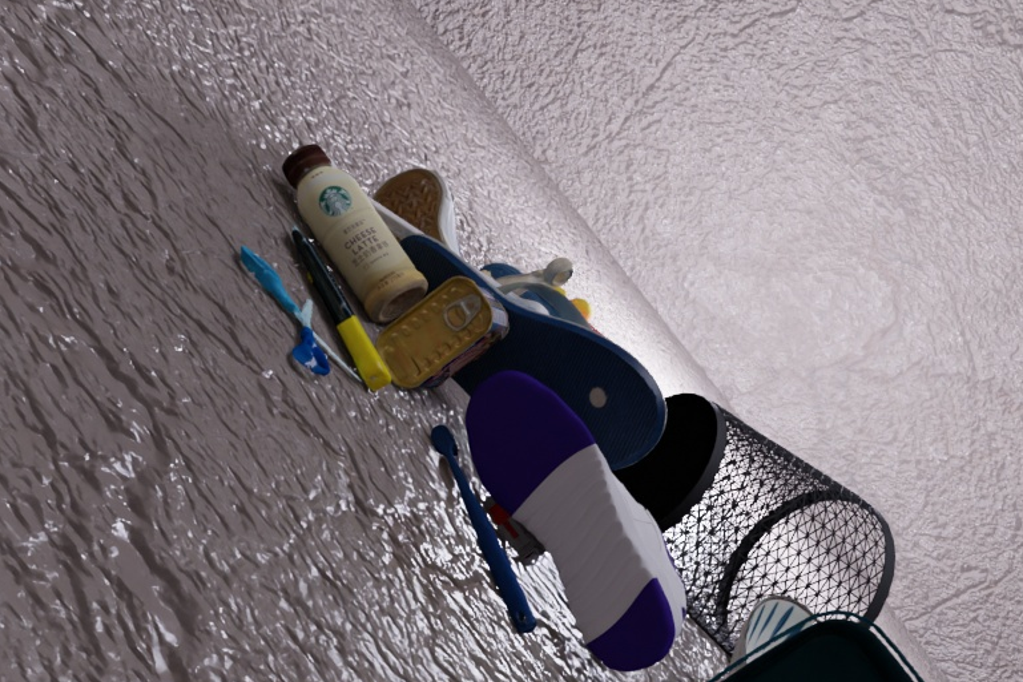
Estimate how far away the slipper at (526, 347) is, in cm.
101.8
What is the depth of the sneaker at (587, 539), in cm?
93.0
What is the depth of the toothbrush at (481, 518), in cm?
88.5
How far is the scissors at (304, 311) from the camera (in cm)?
85.3
